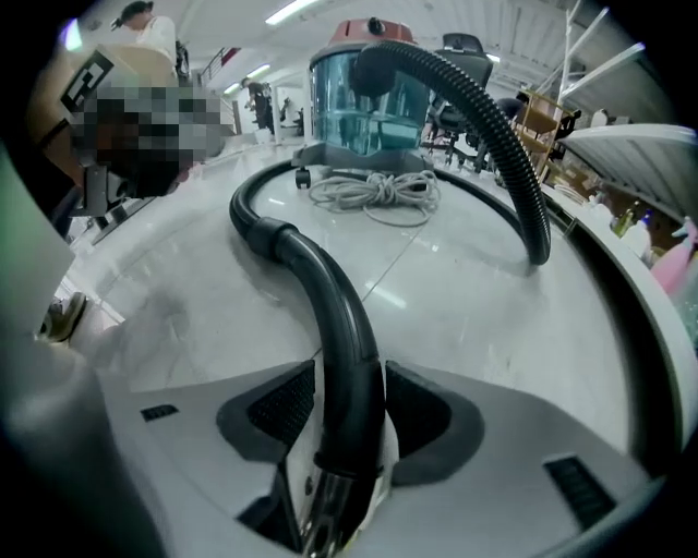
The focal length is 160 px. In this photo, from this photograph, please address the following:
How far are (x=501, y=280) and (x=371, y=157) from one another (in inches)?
13.49

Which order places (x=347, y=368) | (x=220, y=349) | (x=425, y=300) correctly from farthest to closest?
(x=425, y=300) → (x=220, y=349) → (x=347, y=368)

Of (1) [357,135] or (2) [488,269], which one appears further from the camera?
(1) [357,135]

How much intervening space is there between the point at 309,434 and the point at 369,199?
0.342 metres

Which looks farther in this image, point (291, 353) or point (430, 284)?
point (430, 284)

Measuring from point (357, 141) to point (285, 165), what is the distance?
1.066ft

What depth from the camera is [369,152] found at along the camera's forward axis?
301 mm

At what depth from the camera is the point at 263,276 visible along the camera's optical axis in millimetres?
188

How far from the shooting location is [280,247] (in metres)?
0.161

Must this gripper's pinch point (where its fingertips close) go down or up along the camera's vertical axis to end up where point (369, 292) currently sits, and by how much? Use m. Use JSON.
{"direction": "up", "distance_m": 0.043}

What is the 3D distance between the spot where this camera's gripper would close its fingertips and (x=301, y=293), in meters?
0.088

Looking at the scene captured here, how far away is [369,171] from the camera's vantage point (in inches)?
13.08

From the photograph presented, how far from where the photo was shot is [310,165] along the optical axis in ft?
1.083

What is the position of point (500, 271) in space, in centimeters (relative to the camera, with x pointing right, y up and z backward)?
(24.2, 1.8, -20.6)

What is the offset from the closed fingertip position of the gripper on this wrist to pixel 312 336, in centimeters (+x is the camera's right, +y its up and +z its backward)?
(-2.4, 0.5, -3.7)

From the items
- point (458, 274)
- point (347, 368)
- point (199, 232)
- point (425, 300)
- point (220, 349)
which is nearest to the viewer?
point (347, 368)

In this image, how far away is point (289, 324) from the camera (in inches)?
5.90

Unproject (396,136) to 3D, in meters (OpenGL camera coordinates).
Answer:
(0.107, 0.319, -0.282)

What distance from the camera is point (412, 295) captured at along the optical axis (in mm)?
172

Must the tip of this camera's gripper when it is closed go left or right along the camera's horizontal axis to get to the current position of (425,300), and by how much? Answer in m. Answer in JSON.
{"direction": "right", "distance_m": 0.092}

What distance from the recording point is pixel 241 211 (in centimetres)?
22.3

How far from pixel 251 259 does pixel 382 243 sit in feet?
0.605

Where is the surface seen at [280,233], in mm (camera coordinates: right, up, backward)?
(-71, 53, -167)

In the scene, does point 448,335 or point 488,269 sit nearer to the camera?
point 448,335

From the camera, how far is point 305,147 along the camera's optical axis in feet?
0.999

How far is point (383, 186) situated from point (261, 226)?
22.0cm

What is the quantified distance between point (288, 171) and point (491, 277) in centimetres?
64.4
